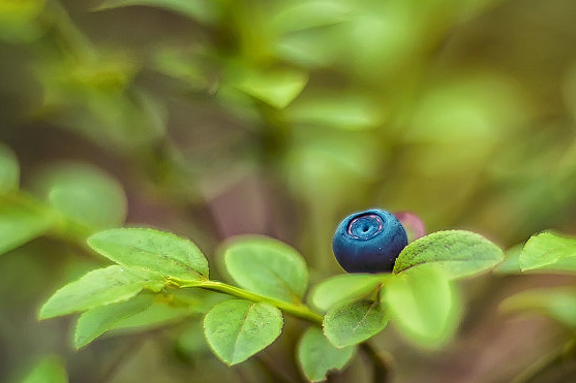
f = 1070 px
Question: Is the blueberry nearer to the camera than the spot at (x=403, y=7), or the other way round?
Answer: The blueberry.

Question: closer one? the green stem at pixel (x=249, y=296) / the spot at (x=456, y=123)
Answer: The green stem at pixel (x=249, y=296).

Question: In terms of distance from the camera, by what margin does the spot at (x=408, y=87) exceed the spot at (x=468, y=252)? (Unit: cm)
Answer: Around 7.6cm.

